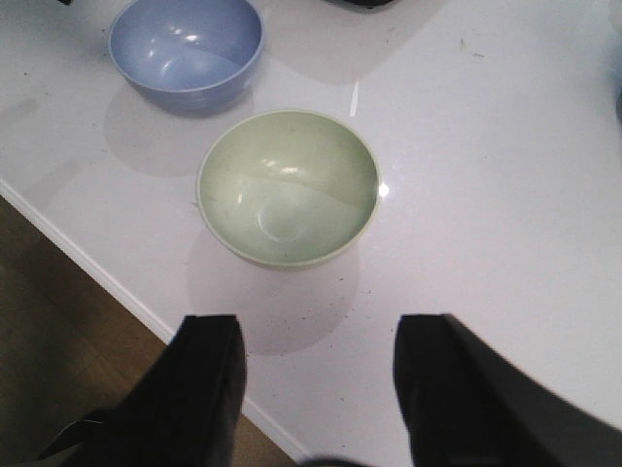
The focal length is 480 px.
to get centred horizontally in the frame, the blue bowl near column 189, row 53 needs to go right.
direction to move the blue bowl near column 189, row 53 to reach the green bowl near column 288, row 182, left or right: right
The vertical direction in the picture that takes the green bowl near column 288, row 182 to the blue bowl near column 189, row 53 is up.
